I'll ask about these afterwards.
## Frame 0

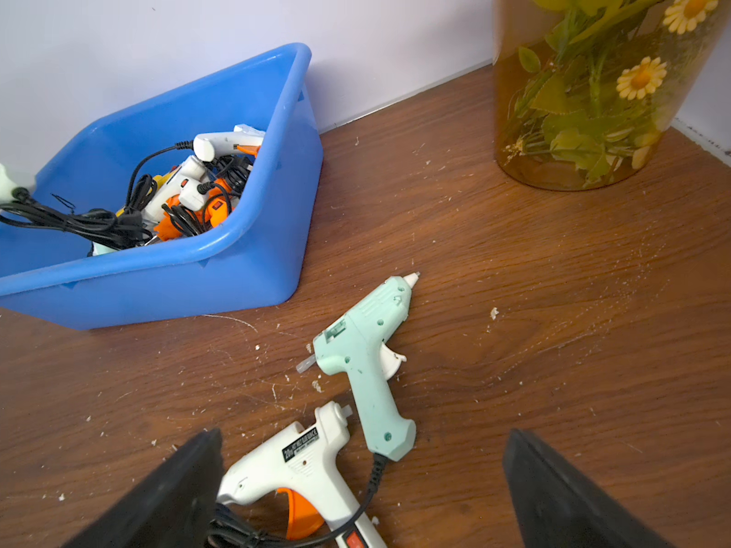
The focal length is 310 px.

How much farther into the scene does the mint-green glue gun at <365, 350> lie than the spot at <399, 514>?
4.3 cm
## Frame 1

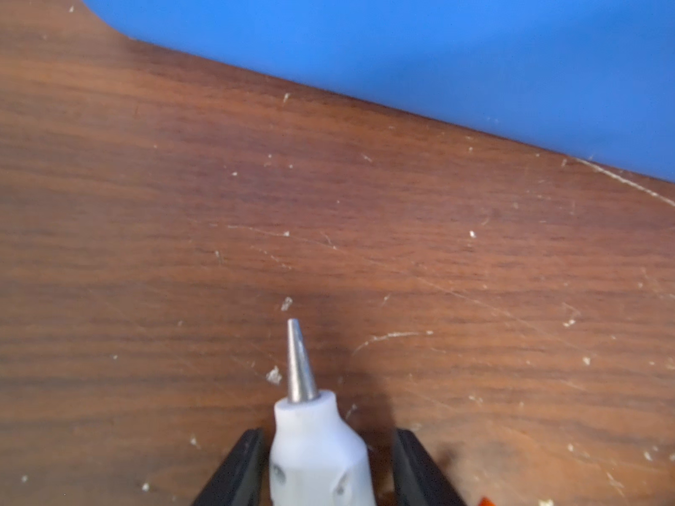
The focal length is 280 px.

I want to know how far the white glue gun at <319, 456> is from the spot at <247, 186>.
8.7 cm
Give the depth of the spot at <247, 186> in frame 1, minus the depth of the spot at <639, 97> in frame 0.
-13.6 cm
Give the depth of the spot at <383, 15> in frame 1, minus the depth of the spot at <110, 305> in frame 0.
-23.5 cm
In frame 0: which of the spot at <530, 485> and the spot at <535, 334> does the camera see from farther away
the spot at <535, 334>
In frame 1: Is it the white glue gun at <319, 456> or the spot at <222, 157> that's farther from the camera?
the spot at <222, 157>
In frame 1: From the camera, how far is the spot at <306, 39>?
8.5 cm
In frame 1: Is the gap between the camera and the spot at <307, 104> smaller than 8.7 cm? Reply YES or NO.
NO
